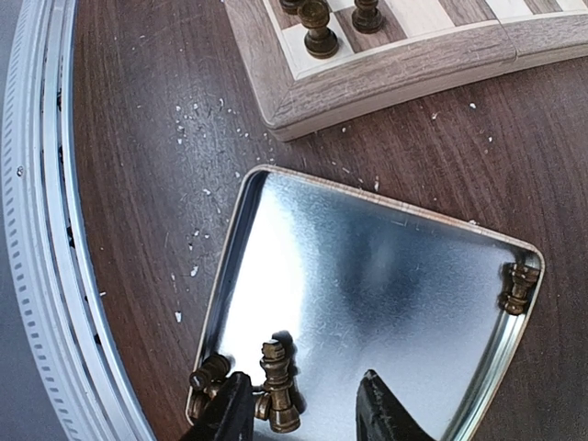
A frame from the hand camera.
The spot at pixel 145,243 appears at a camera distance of 19 centimetres.
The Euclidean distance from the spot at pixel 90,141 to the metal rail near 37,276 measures 13 centimetres.
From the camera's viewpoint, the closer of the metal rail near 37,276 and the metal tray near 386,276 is the metal tray.
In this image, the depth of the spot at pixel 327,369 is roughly 16 centimetres.
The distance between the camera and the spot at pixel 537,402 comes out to 13 centimetres.
